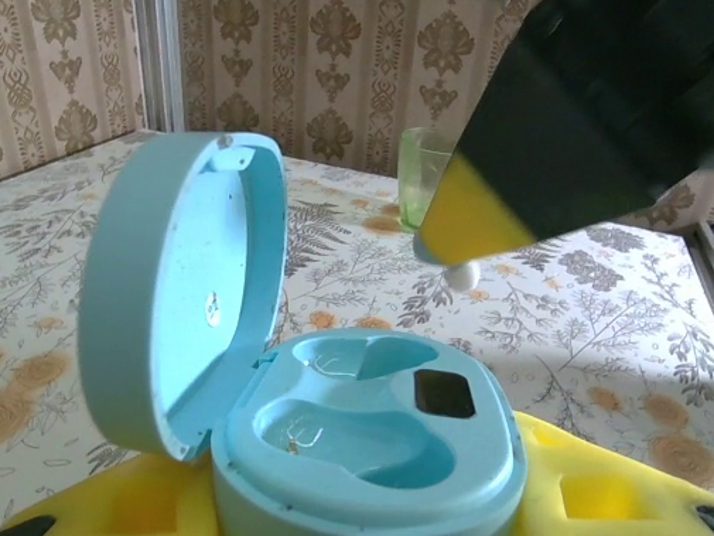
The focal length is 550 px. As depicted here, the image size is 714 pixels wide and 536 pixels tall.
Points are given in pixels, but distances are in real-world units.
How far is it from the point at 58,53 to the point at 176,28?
17.2 centimetres

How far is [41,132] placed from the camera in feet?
2.09

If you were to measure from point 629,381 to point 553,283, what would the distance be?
12.5 centimetres

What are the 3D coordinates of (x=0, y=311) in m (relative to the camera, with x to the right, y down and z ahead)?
(-0.255, 0.031, 0.395)

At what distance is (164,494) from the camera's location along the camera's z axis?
0.227 ft

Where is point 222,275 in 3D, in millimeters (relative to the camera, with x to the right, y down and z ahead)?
(-22, 1, 93)

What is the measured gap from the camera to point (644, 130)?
138mm

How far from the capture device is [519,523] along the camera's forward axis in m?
0.06

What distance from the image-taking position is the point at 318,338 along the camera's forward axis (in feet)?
0.32

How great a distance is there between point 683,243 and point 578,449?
597 millimetres

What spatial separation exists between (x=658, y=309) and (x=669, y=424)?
0.483 feet

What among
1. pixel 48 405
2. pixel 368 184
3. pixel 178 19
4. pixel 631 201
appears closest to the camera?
pixel 631 201

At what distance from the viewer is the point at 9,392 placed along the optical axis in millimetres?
329

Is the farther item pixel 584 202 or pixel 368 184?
pixel 368 184

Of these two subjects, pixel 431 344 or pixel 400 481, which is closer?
pixel 400 481

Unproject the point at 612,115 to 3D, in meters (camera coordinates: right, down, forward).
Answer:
(0.066, -0.039, 0.139)

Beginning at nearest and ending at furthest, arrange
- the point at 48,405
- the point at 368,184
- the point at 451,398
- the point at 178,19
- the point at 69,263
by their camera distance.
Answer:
the point at 451,398 < the point at 48,405 < the point at 69,263 < the point at 368,184 < the point at 178,19

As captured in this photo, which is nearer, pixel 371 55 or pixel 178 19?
pixel 371 55

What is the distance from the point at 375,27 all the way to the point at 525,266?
353 millimetres

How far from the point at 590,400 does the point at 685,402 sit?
2.60 inches

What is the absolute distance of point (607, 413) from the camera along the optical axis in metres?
0.35

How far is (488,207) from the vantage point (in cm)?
15.6

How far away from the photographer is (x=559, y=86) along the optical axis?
14.1cm
